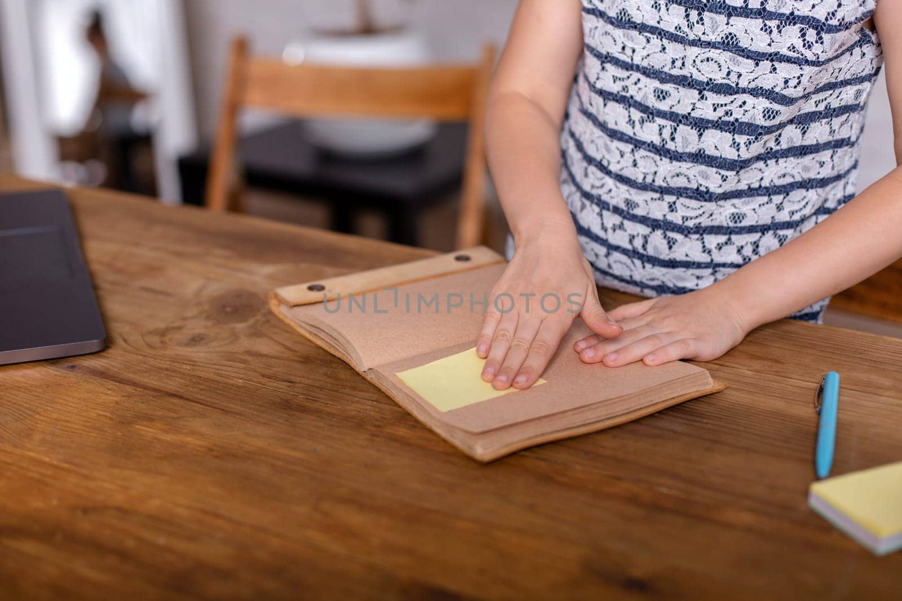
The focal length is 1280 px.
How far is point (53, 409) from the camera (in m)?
1.017
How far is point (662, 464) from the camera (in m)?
0.955
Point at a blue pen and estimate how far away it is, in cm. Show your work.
Position in the image: (826, 422)
Endpoints: (822, 477), (830, 371)
Size in the image = sqrt((830 - 822)^2 + (477 - 371)^2) = 106 px
Real size: about 8.1 cm
Depth = focal length * real size / size in the image = 1280 * 8.1 / 106 = 97.8 cm
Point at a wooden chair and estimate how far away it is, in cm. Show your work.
Position in the image: (356, 102)
Endpoints: (224, 105), (481, 121)
Size in the image = sqrt((481 - 224)^2 + (121 - 105)^2) = 257 px
Real size: about 34.3 cm
Depth = focal length * real size / size in the image = 1280 * 34.3 / 257 = 170.8 cm
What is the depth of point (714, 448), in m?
0.970
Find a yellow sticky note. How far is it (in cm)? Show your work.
Position in the image: (453, 382)
Endpoints: (397, 375), (545, 382)
Size in the image = sqrt((545 - 397)^2 + (382 - 375)^2) = 148 px
Real size: about 11.8 cm
Depth = focal length * real size / size in the image = 1280 * 11.8 / 148 = 102.1 cm
